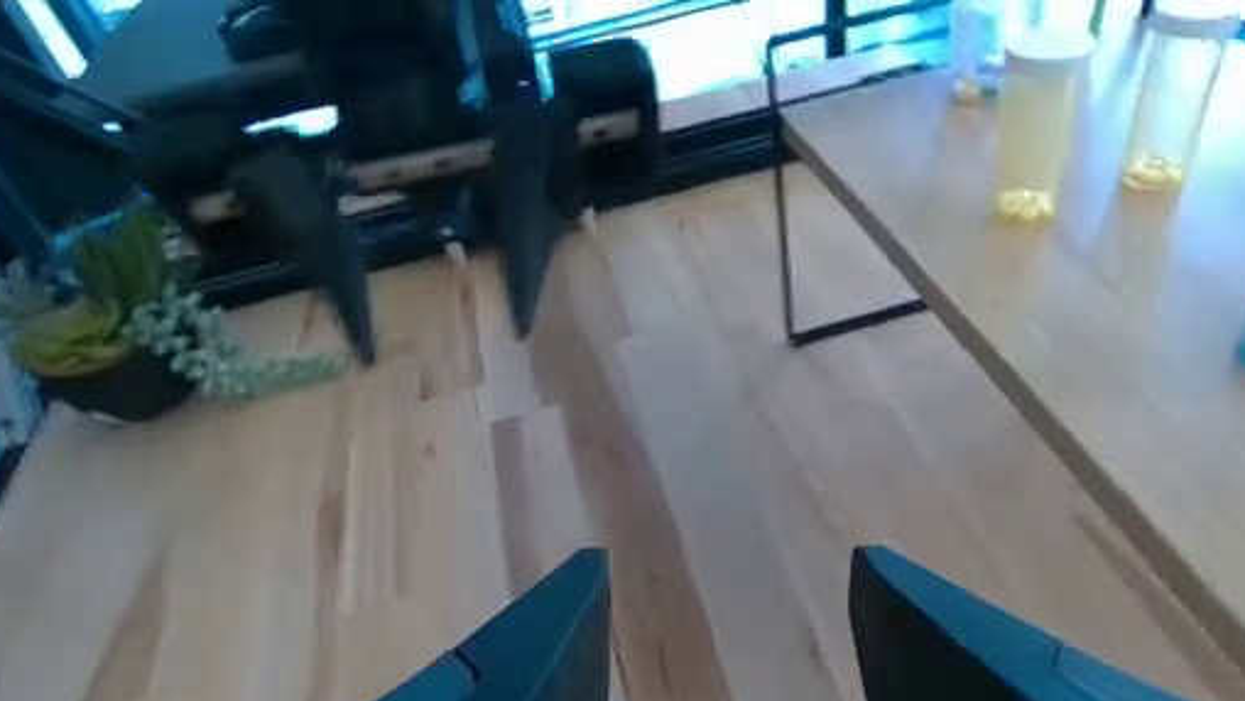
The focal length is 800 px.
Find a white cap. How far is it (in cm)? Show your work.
Position in the image: (1047, 52)
Opposite edges: (1006, 52), (1091, 52)
Span in pixels = 1091 - 1006 = 85 px
Real span ≈ 2.5 cm
Depth = focal length · real span / span in pixels = 800 · 2.5 / 85 = 23.5 cm
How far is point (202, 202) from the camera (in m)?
0.279
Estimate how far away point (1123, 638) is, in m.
0.326
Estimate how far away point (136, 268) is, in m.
0.500
